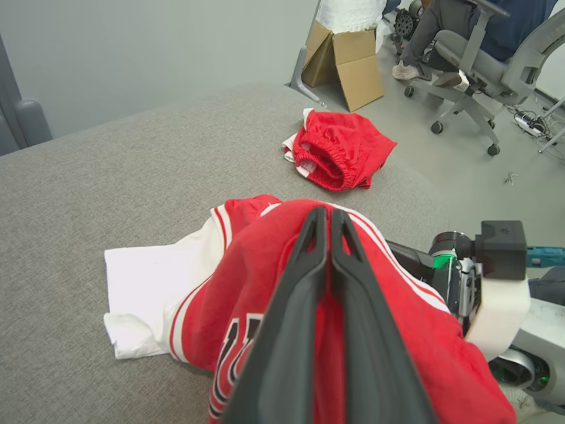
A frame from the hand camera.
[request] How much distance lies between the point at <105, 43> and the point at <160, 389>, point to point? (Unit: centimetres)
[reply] Best guess: 55.7 centimetres.
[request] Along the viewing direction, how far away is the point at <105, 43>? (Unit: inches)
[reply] I'd say 20.2 inches.
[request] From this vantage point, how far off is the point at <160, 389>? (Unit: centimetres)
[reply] It's 21.3 centimetres away.
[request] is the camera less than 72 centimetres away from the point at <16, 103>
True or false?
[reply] true
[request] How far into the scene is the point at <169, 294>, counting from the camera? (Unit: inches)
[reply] That's 9.8 inches.
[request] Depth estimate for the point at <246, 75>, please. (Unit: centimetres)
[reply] Its depth is about 80.6 centimetres.
